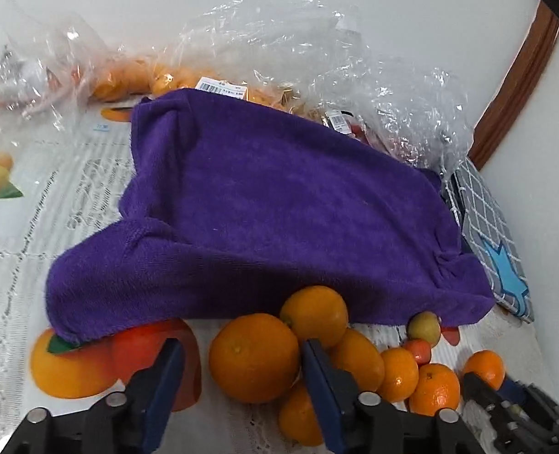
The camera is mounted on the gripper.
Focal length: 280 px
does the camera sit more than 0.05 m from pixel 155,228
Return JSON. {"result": true}
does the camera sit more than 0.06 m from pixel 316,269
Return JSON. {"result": true}
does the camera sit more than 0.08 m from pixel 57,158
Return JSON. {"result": true}
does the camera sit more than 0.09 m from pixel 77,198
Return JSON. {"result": true}
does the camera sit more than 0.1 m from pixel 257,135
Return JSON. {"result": true}
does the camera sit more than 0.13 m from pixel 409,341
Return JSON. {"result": true}
